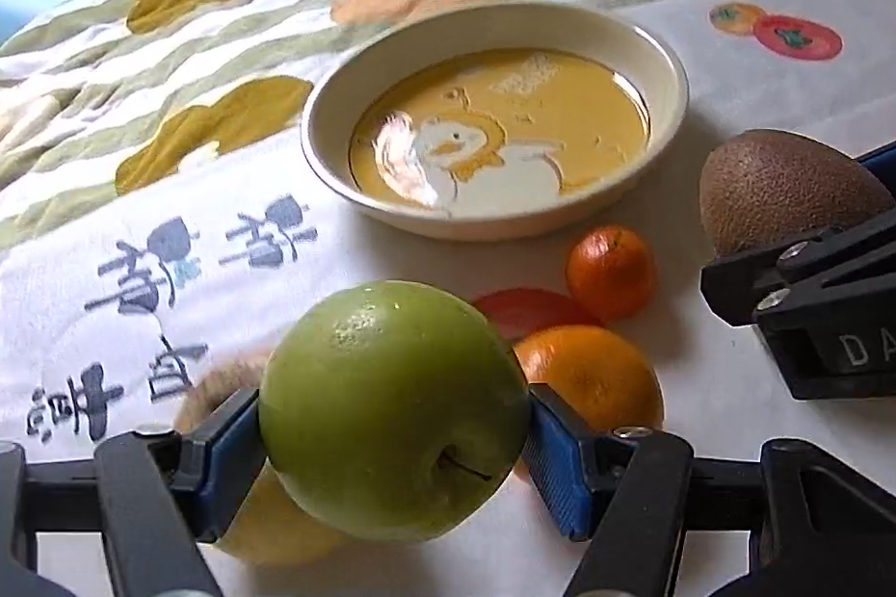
Sliding the small green apple at (392, 396) over to the kiwi at (772, 187) would move it in the image in this vertical direction: up.
compared to the small green apple at (392, 396), the kiwi at (772, 187) is more to the right in this shot.
